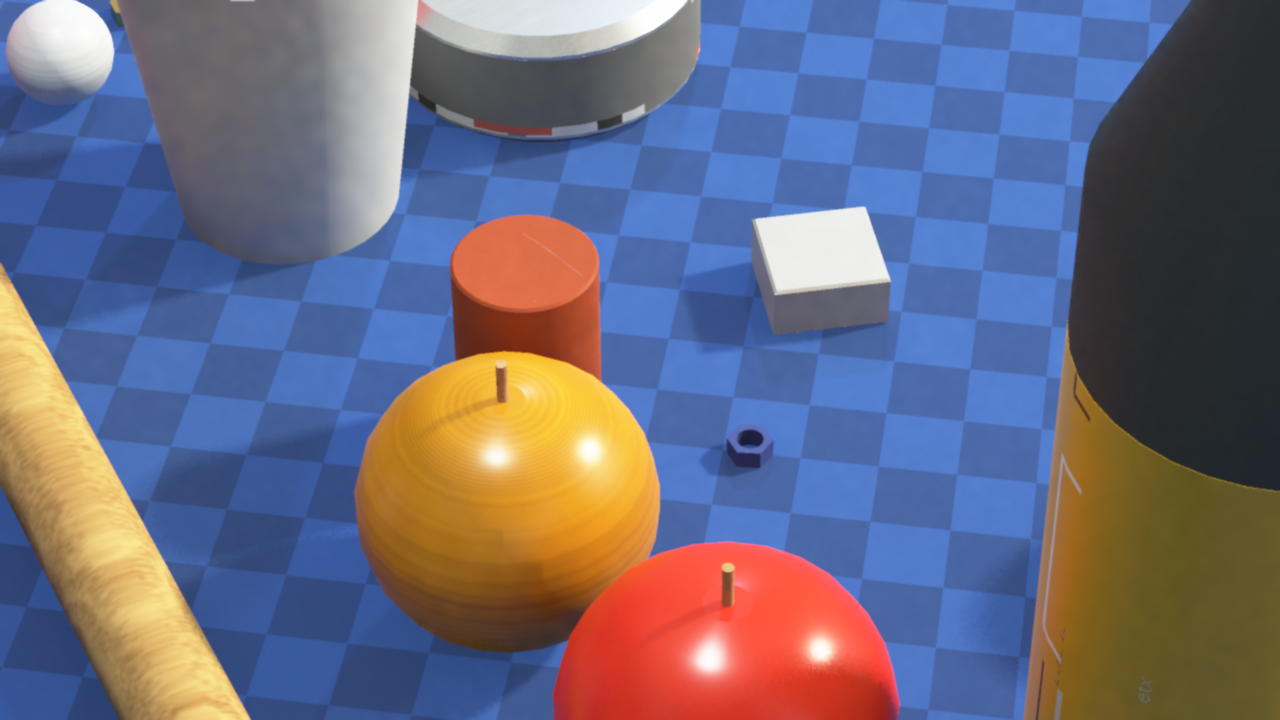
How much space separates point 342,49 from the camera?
2.548ft

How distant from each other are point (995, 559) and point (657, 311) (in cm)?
11.6

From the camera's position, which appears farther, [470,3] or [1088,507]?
[470,3]

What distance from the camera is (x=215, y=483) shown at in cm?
76.8

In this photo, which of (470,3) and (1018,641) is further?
(470,3)

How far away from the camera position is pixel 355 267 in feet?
2.708

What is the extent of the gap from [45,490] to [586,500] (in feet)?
0.424

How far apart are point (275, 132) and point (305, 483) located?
0.088 meters

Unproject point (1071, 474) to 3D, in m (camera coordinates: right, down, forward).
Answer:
(0.078, 0.021, 0.586)

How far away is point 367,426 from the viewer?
0.782m

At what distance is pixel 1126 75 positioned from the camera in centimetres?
88.2

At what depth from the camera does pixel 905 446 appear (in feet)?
2.546

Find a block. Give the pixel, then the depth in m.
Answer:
(820, 270), 0.801 m

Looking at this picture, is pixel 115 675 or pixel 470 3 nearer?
pixel 115 675

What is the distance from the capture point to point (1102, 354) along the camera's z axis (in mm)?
559

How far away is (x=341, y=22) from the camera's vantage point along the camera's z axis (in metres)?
0.770

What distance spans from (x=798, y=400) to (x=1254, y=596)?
0.232 meters

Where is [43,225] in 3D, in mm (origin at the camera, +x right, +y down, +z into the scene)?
(-154, -35, 838)
